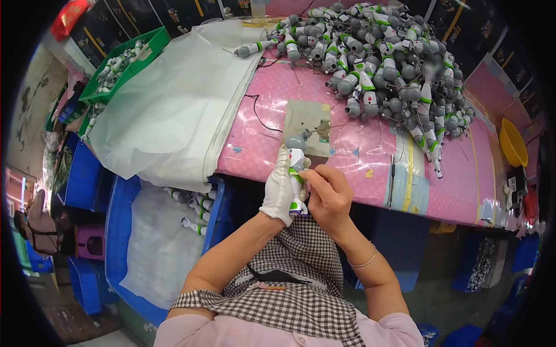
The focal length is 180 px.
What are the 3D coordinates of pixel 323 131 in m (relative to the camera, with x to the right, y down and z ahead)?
(0.085, -0.083, 0.330)

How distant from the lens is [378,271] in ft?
0.881

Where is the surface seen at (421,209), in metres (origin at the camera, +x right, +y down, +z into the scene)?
(0.356, 0.087, 0.335)

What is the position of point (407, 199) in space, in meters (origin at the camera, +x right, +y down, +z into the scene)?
(0.305, 0.059, 0.342)

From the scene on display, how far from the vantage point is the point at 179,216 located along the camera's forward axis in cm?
54.1

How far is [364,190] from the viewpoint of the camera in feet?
1.164

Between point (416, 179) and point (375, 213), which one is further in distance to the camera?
point (375, 213)

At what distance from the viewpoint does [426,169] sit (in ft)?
1.152

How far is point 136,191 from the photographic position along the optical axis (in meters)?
0.583

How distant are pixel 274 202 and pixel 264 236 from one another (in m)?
0.065

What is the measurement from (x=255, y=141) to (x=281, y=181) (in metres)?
0.163

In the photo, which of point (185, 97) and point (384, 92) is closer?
point (384, 92)

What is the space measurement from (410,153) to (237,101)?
0.465 metres

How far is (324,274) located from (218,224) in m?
0.320

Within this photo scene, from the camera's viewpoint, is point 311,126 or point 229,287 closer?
point 311,126

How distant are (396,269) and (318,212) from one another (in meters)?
0.819

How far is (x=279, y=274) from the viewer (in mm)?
391

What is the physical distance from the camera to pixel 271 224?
0.884ft

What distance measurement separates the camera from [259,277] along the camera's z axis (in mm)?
388

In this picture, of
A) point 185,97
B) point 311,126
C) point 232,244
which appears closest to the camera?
point 232,244

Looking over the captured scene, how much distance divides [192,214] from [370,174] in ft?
1.801

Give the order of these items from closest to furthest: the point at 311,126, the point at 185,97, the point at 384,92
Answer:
the point at 311,126, the point at 384,92, the point at 185,97

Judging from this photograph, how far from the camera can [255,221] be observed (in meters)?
0.270
